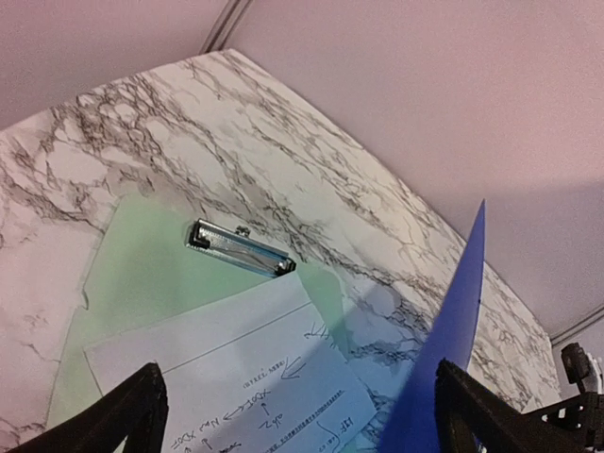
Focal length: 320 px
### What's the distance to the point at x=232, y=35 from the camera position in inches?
about 21.5 inches

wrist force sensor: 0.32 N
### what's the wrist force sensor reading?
0.32 N

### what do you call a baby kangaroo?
a joey

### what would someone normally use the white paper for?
writing or drawing on

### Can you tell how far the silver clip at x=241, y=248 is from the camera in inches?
about 10.7 inches

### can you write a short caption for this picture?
a robot's gripper hovers over a few sheets and a small metal item on a marbled surface.

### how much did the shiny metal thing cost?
can't tell from the photo

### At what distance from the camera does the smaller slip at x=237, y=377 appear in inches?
about 7.8 inches

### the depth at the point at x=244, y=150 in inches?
about 14.6 inches

